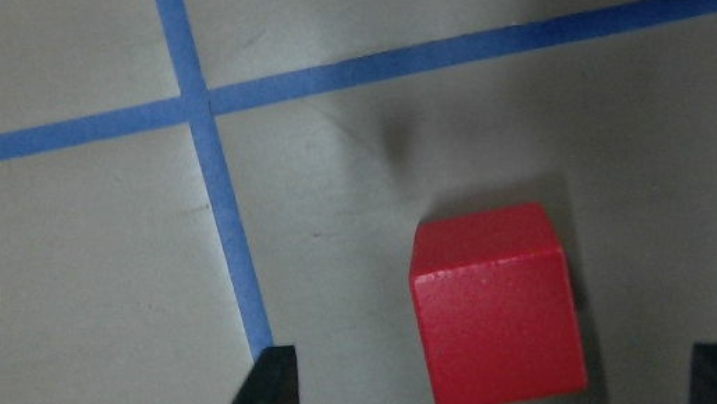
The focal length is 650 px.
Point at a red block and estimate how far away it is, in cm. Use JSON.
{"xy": [490, 276], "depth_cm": 19.6}
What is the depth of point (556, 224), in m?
0.243
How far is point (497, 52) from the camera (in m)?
0.232
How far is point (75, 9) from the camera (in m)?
0.230
